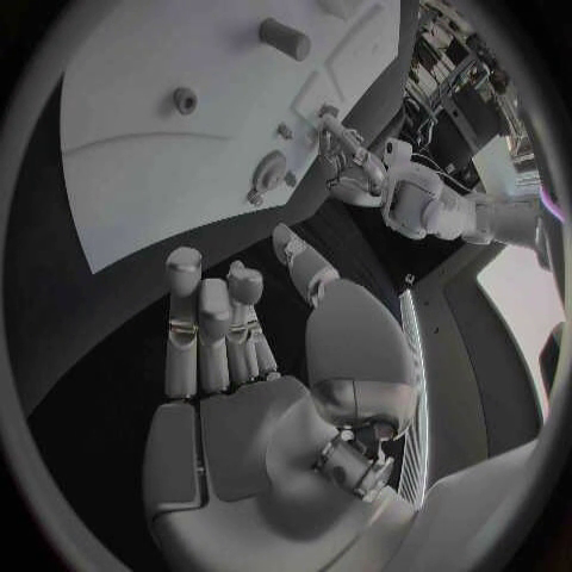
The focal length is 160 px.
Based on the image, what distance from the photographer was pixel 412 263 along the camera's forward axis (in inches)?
78.18

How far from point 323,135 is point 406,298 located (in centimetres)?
262.3

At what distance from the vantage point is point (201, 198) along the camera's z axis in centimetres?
16.7

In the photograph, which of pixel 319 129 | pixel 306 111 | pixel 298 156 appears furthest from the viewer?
pixel 298 156

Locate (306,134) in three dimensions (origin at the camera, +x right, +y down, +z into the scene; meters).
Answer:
(0.041, -0.198, 0.216)

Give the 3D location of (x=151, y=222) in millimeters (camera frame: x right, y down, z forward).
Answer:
(-133, -52, 128)

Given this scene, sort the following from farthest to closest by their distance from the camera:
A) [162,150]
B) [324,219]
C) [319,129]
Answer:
[324,219] > [319,129] > [162,150]

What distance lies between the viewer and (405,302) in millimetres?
2014

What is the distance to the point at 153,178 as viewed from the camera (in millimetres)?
98

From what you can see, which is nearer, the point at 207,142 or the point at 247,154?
the point at 207,142

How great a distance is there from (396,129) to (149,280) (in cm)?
127.8

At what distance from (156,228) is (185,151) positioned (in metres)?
0.075

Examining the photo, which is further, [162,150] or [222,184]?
[222,184]

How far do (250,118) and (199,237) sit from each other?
155mm

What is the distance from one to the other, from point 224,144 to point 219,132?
0.025m

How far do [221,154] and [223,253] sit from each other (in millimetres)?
212

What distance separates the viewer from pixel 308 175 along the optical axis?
367mm

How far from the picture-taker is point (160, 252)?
0.171 meters

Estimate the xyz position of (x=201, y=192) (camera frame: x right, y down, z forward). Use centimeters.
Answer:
(-9.1, -8.6, 15.9)

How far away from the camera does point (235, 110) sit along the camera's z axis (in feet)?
0.343

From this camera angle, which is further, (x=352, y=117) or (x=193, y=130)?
(x=352, y=117)

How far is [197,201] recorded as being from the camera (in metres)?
0.164

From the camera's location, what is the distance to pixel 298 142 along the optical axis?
0.219m
